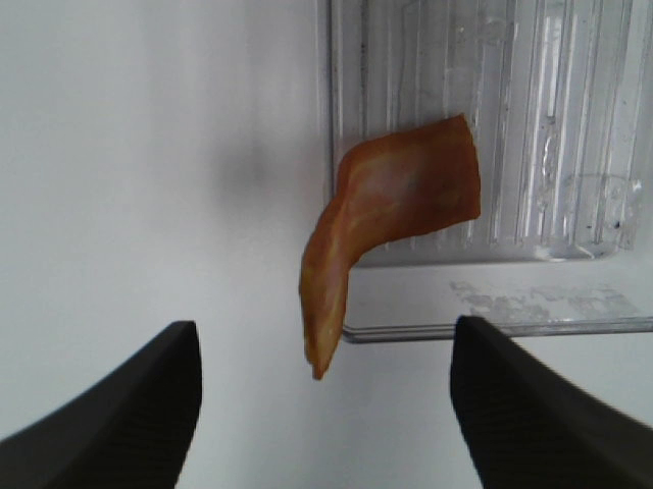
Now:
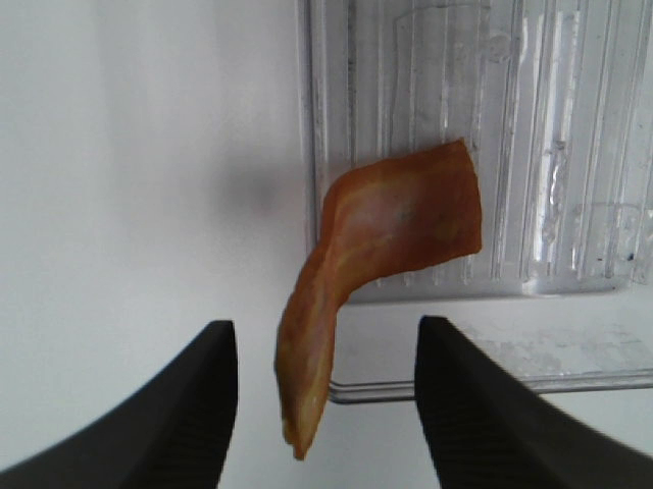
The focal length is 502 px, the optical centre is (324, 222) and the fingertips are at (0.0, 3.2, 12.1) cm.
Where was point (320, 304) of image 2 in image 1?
[336, 248]
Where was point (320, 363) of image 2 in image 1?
[336, 300]
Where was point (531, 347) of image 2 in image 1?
[523, 301]
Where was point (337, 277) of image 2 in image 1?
[350, 237]
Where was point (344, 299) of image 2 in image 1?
[355, 258]
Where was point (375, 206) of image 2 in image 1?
[385, 175]
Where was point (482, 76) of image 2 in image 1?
[480, 58]
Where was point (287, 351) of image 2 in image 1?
[310, 274]
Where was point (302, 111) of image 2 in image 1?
[320, 91]
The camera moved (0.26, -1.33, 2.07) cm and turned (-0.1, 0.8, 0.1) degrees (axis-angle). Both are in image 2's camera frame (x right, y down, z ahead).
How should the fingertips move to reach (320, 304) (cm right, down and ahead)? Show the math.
In image 1: (336, 248)
Lens distortion: small
With the camera's turn undone = (336, 248) rotated by (0.1, -0.8, -0.1) degrees = (329, 247)
Shift in y = 247 - 304 = -57 px
Pixels from centre = 247 - 222 = 25 px
Depth = (focal length * move down - pixels from centre * move ahead) / shift = (502 * (-1.33) - 25 * 2.07) / (-57) = (-667.66 - 51.75) / (-57) = -719.41 / (-57) = 12.6 cm
Right of the camera = (x - centre x) * depth / focal length = (320 - 324) * 12.6 / 502 = -0.1 cm
Down from the camera = (y - centre y) * depth / focal length = (304 - 222) * 12.6 / 502 = 2.1 cm
Offset = (right, down, depth) - fingertips = (-0.1, 2.1, 12.6) - (0.0, 3.2, 12.1) = (-0.1, -1.1, 0.5) cm
Between the fingers? maybe
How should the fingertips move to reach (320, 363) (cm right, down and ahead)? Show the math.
In image 1: (336, 300)
Lens distortion: small
With the camera's turn undone = (336, 300) rotated by (0.1, -0.8, -0.1) degrees = (329, 299)
Shift in y = 299 - 363 = -64 px
Pixels from centre = 299 - 222 = 77 px
Depth = (focal length * move down - pixels from centre * move ahead) / shift = (502 * (-1.33) - 77 * 2.07) / (-64) = (-667.66 - 159.39) / (-64) = -827.05 / (-64) = 12.9 cm
Right of the camera = (x - centre x) * depth / focal length = (320 - 324) * 12.9 / 502 = -0.1 cm
Down from the camera = (y - centre y) * depth / focal length = (363 - 222) * 12.9 / 502 = 3.6 cm
Offset = (right, down, depth) - fingertips = (-0.1, 3.6, 12.9) - (0.0, 3.2, 12.1) = (-0.1, 0.4, 0.8) cm
Between the fingers? maybe
